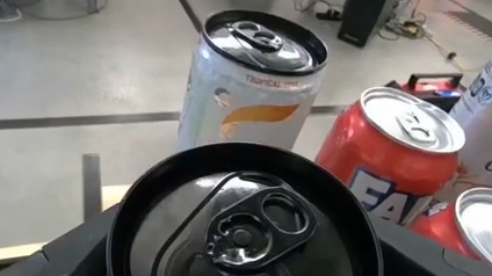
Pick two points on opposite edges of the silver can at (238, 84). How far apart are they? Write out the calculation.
Real size ≈ 5.3 cm
Endpoints: (189, 74), (314, 100)
Size in the image = √((314 − 189)² + (100 − 74)²) = 128 px
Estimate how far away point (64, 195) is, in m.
1.514
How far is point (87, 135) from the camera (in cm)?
179.2
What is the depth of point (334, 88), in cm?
261.4
